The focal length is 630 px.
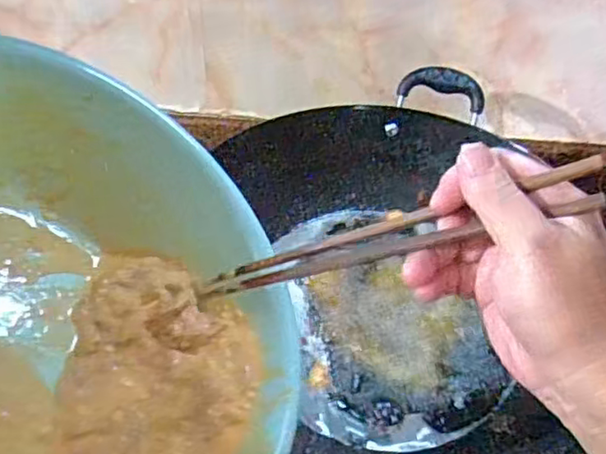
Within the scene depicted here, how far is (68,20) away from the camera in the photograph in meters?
0.77

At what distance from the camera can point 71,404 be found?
14.61 inches

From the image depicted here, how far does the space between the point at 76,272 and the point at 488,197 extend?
0.888 ft

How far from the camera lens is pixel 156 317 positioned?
41.3cm

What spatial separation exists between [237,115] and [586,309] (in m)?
0.65

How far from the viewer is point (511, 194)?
0.29 meters

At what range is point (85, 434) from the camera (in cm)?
36.2

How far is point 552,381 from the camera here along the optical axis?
0.920ft

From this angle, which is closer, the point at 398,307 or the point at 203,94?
the point at 398,307

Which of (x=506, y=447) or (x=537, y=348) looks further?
(x=506, y=447)

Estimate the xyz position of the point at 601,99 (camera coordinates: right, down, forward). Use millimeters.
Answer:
(380, -163, 829)

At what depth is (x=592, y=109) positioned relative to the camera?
84.2 cm

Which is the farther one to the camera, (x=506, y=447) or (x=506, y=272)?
(x=506, y=447)

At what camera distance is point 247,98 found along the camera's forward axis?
844 mm

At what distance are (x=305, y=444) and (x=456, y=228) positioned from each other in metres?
0.28

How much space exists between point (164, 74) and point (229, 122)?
107 millimetres

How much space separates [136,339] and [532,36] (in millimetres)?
603

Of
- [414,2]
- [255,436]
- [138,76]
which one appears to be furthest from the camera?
[138,76]

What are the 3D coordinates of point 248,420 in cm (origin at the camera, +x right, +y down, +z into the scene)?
(-3.2, 11.5, 37.4)

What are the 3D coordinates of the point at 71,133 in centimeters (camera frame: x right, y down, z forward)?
(-15.2, -6.2, 40.8)

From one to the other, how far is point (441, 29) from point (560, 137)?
0.24 metres

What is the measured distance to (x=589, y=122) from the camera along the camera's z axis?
856 millimetres

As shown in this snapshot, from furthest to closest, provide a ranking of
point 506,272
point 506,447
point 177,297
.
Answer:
point 506,447 → point 177,297 → point 506,272
